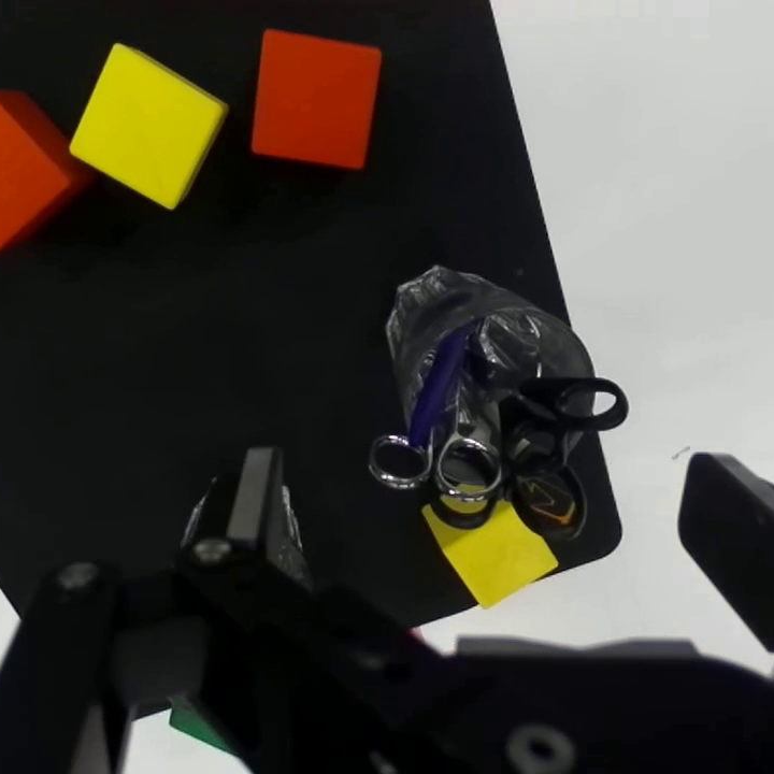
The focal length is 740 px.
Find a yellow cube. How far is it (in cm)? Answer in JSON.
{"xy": [502, 560], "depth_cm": 40.5}
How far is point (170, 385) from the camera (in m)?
0.408
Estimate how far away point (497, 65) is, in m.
0.361
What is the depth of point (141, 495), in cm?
43.2
